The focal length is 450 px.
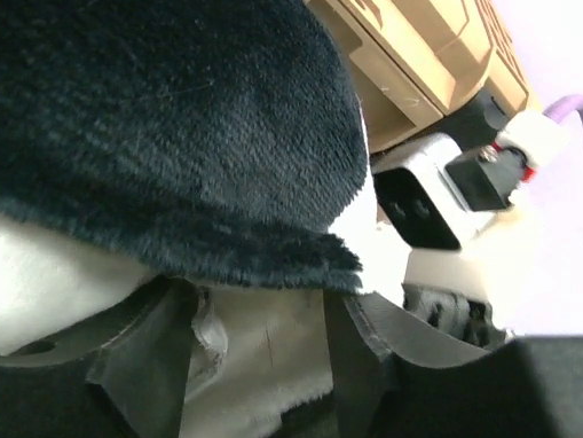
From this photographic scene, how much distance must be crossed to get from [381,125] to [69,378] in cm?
31.0

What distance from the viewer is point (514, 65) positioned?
340 millimetres

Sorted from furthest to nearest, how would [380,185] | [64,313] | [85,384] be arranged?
[380,185], [64,313], [85,384]

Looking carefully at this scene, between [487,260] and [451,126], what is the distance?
19.1cm

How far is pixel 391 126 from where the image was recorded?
33.6cm

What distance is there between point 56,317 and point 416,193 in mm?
126

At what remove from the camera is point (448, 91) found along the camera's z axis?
310 millimetres

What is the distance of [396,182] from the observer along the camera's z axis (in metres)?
0.176

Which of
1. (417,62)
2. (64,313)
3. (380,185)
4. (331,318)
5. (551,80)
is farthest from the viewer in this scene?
(551,80)

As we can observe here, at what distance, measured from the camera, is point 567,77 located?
483 millimetres

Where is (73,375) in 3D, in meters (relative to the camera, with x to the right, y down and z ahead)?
(-0.029, 0.021, 0.059)

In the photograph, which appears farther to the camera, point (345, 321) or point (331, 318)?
point (331, 318)

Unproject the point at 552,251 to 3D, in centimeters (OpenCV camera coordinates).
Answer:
(30.9, 3.8, 53.5)

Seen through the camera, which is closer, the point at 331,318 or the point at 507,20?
the point at 331,318

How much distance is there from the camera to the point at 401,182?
0.173 meters

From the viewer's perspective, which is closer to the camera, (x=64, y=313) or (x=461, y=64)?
(x=64, y=313)

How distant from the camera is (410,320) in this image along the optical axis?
0.091 metres

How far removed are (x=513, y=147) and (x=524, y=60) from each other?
1.350ft

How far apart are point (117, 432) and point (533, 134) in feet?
0.526

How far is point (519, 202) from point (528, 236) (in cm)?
1.3

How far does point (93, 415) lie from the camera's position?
65 mm

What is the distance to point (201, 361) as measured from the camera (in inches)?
5.46

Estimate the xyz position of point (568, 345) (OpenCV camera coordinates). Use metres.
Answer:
(0.021, 0.009, 0.034)
